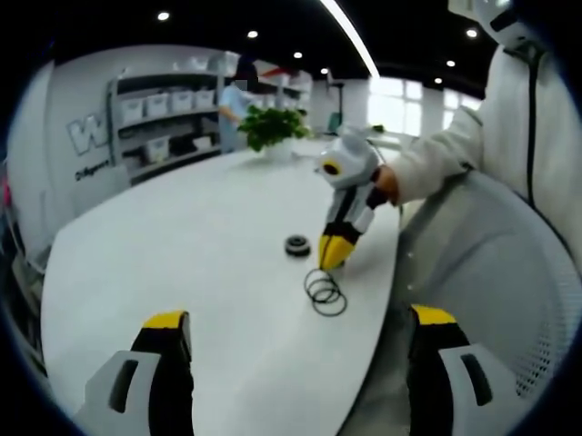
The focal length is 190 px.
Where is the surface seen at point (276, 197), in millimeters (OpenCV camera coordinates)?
(-53, -73, 536)

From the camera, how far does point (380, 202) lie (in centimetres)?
25.6

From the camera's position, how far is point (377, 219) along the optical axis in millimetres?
423

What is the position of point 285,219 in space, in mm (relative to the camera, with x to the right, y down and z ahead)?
(-22, -9, 428)

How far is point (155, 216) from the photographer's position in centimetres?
45.2

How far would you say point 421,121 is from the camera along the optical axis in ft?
12.056

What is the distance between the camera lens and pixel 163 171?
7.018 feet

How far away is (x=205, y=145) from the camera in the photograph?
2355mm

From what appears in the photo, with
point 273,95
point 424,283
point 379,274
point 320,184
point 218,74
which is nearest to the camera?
point 424,283

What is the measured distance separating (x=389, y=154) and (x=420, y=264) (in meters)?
1.324

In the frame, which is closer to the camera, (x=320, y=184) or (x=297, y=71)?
(x=320, y=184)

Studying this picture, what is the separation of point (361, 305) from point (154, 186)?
0.957 metres

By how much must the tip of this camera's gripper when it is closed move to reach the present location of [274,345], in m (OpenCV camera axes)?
(-0.027, 0.074, 0.064)

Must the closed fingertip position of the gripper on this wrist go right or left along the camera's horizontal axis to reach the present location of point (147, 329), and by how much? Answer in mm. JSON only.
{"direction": "left", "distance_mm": 75}

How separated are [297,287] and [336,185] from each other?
159 mm

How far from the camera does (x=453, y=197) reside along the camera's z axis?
258 millimetres

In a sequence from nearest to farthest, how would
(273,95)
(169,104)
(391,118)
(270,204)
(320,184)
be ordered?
1. (270,204)
2. (320,184)
3. (169,104)
4. (273,95)
5. (391,118)

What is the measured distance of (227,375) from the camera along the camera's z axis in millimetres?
142

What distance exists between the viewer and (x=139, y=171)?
152.0 centimetres

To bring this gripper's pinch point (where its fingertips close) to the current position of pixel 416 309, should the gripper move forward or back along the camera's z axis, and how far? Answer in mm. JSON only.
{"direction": "back", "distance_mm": 20}

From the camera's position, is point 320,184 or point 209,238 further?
point 320,184

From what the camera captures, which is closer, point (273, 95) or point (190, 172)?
point (190, 172)

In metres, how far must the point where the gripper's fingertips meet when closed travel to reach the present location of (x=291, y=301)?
0.128

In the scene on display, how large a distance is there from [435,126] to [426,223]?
5.220 meters

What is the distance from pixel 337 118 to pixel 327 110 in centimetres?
323.1

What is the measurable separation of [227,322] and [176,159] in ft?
7.532

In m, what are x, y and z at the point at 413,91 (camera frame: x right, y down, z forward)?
(3.026, -3.418, 3.431)
